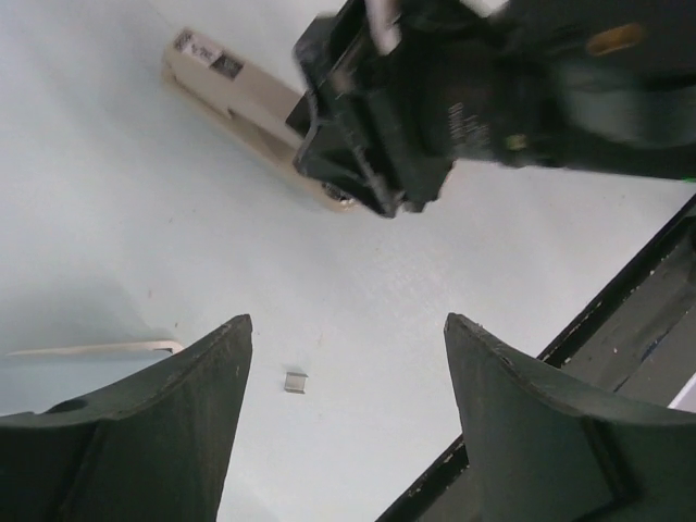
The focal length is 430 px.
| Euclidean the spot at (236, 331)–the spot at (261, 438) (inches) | 7.8 |
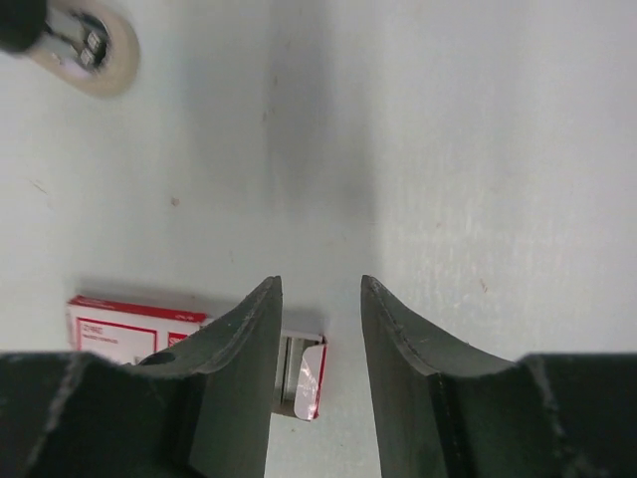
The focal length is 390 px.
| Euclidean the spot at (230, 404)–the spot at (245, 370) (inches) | 0.5 |
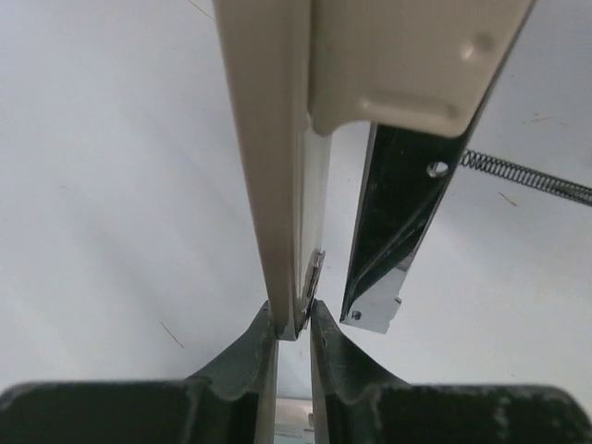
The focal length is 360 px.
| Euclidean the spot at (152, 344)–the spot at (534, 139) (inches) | 11.3 |
